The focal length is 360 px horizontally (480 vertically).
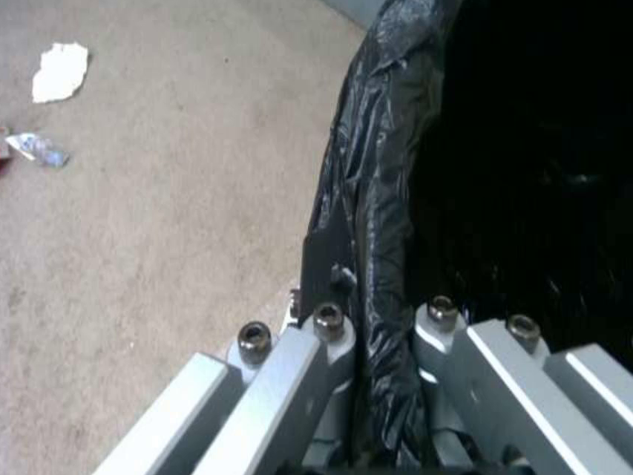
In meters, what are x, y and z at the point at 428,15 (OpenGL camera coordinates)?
(0.039, 0.058, -0.126)

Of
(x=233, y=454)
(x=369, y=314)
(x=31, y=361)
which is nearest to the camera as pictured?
(x=233, y=454)

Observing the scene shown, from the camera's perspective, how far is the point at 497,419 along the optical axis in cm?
7.7

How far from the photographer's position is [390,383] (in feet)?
0.317

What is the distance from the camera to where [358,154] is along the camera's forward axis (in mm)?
129

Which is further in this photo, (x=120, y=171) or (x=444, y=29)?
(x=120, y=171)

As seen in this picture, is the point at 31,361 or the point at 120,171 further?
the point at 120,171

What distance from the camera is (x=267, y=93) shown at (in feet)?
2.202

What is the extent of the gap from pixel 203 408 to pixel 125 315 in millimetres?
486

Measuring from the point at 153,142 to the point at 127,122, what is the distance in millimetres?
84

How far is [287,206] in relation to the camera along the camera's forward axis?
21.26 inches

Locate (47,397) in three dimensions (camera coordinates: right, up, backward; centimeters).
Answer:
(-34.2, -15.2, -45.5)

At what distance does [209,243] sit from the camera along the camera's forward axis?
1.739 feet

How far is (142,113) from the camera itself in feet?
2.290

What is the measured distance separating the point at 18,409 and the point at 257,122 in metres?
0.455

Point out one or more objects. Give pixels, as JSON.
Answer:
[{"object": "clear scrap", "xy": [38, 148]}]

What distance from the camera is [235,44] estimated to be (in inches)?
29.90

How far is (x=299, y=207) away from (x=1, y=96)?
756 mm
